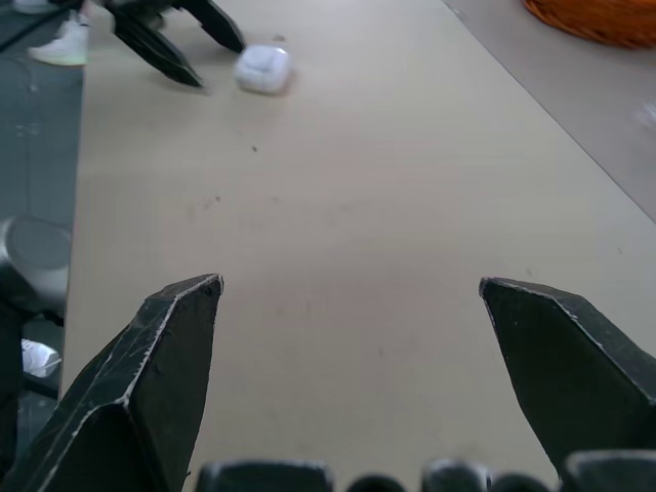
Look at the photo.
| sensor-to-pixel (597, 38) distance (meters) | 0.429 |
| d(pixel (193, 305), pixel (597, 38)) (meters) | 0.525 |
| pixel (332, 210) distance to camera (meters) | 0.264 |
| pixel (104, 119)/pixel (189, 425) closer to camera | pixel (189, 425) |
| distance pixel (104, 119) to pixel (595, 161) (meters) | 0.387 |
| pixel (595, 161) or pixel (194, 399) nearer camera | pixel (194, 399) |
